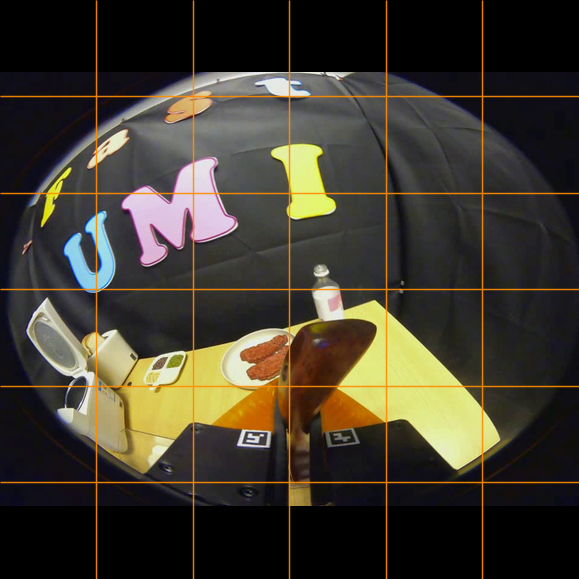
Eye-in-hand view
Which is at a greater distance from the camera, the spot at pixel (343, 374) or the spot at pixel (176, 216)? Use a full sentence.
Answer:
Of the spot at pixel (343, 374) and the spot at pixel (176, 216), the one with the larger depth is the spot at pixel (176, 216).
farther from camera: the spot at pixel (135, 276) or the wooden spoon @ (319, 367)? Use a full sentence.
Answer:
Of the spot at pixel (135, 276) and the wooden spoon @ (319, 367), the more distant from the viewpoint is the spot at pixel (135, 276).
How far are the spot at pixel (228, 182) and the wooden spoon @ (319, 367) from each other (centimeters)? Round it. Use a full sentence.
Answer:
The direct distance between the spot at pixel (228, 182) and the wooden spoon @ (319, 367) works out to 59 centimeters.
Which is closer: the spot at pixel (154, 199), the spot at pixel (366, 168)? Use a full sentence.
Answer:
Between the spot at pixel (366, 168) and the spot at pixel (154, 199), the nearer to the camera turns out to be the spot at pixel (154, 199).
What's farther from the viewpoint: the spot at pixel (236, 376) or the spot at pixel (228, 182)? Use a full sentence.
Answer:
Between the spot at pixel (228, 182) and the spot at pixel (236, 376), the one that lies farther from the camera is the spot at pixel (228, 182).
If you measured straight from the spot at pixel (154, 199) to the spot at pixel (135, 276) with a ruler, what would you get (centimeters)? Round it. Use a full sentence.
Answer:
distance from the spot at pixel (154, 199) to the spot at pixel (135, 276) is roughly 29 centimeters
